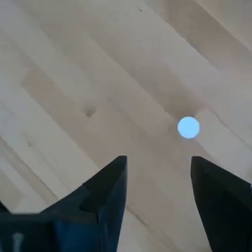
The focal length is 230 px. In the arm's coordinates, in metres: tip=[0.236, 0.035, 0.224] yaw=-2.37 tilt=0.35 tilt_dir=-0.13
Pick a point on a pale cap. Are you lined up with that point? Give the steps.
Pale cap: at (188, 127)
Going straight down, the gripper lands at: (180, 128)
Error right in the image ~ 0.009 m
Error up in the image ~ 0.001 m
Image right, in the arm's axes = (cos(yaw), sin(yaw)) = (cos(-2.37), sin(-2.37)) = (-0.717, -0.697)
Image up, in the arm's axes = (-sin(yaw), cos(yaw)) = (0.697, -0.717)
Move = error right * image right + error up * image up = 0.009 * (-0.717, -0.697) + 0.001 * (0.697, -0.717) = (-0.006, -0.007) m
New position = tip + move = (0.236, 0.035) + (-0.006, -0.007) = (0.230, 0.028) m
Length of the move = sqrt((-0.006)**2 + (-0.007)**2) = 0.009 m
Lined up (within 0.02 m)? 0.009 < 0.02, so yes
